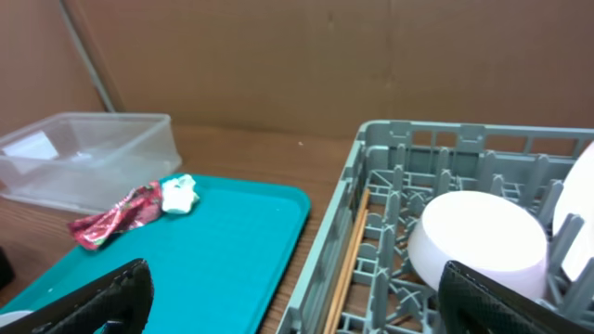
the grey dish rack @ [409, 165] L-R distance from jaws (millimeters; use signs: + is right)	+176
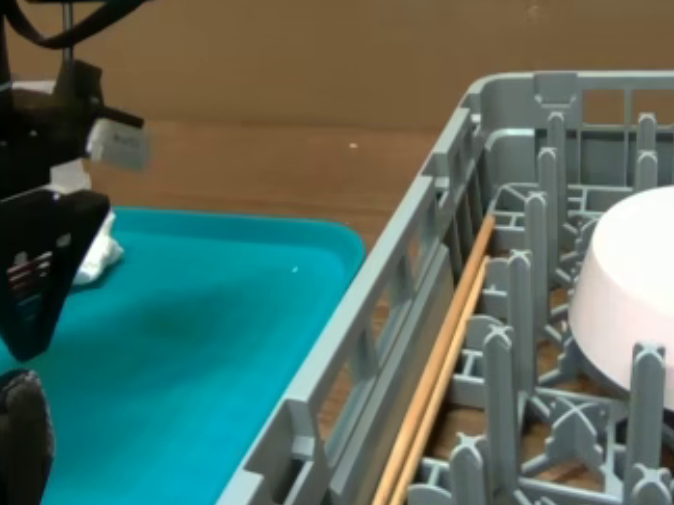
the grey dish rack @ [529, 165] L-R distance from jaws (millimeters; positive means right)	+112
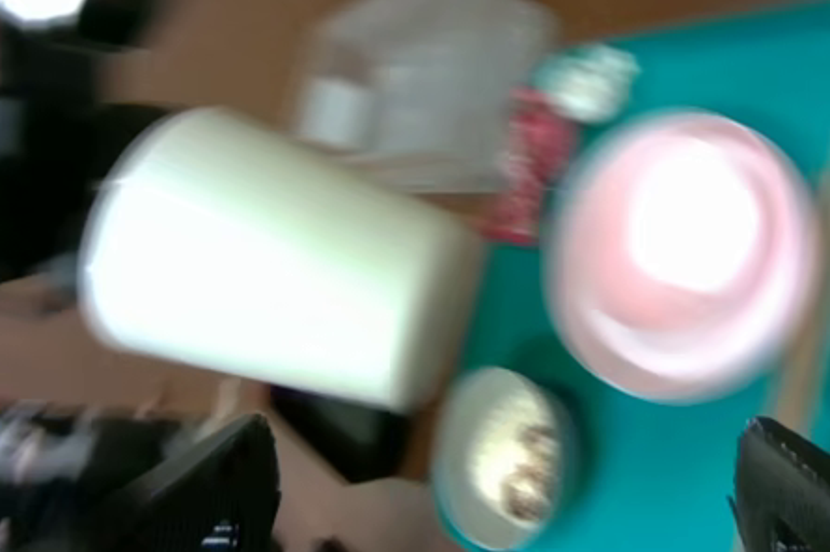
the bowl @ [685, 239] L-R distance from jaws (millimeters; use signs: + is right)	+120
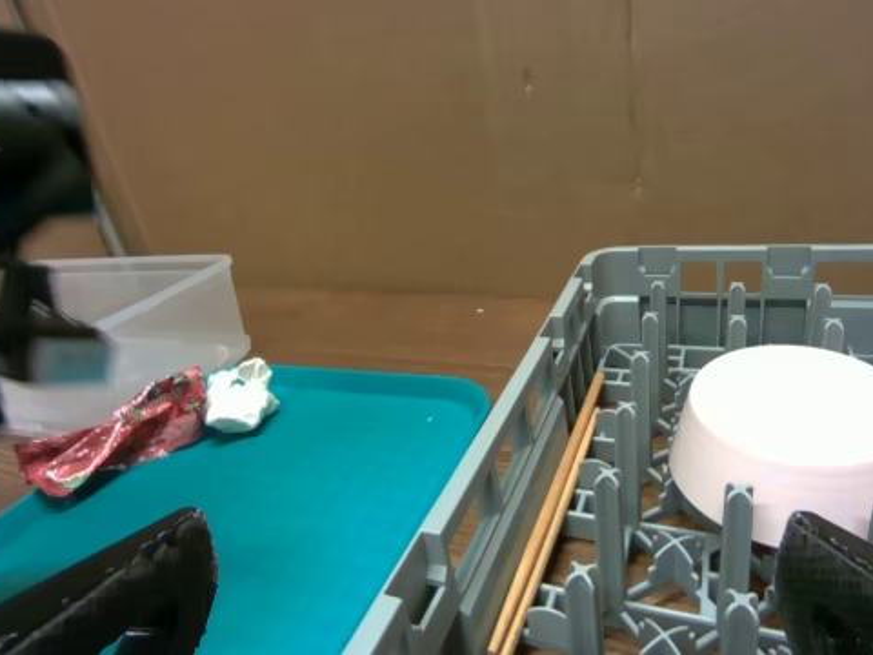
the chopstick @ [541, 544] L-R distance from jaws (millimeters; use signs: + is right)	+23
